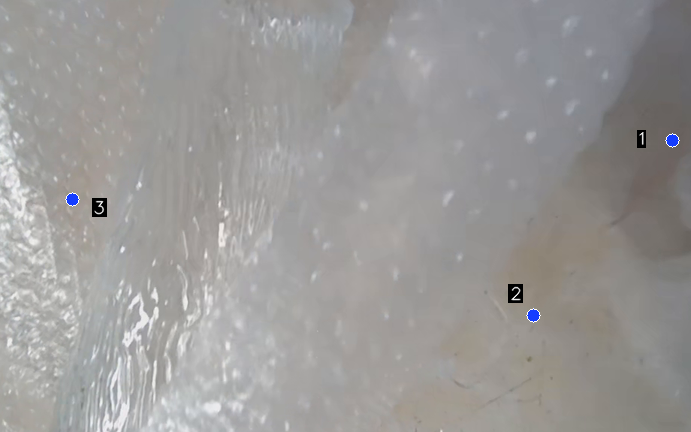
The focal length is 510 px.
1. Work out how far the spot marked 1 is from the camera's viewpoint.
0.209 meters.
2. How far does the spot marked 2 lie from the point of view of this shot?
0.218 meters.
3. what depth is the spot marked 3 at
0.232 meters.
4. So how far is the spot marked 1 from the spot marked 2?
0.073 meters.
